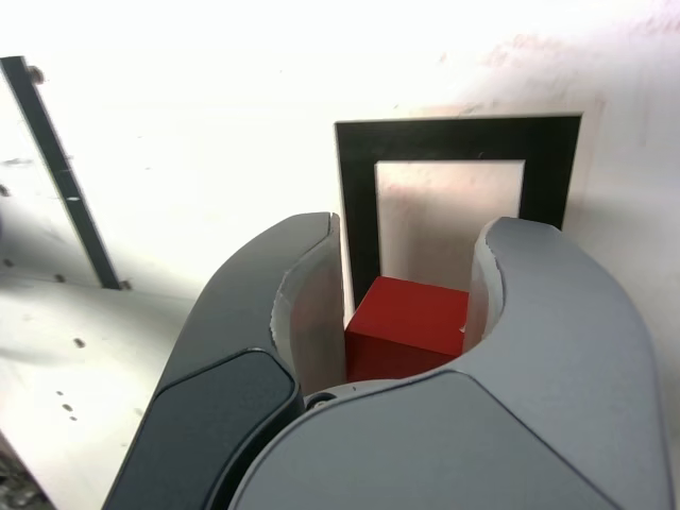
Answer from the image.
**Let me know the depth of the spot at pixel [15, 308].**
34.8cm.

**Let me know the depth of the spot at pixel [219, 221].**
23.2cm.

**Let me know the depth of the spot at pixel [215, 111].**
19.9cm.

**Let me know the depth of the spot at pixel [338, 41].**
16.7cm.

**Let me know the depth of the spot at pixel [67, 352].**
35.6cm.

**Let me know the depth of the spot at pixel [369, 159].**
18.7cm.

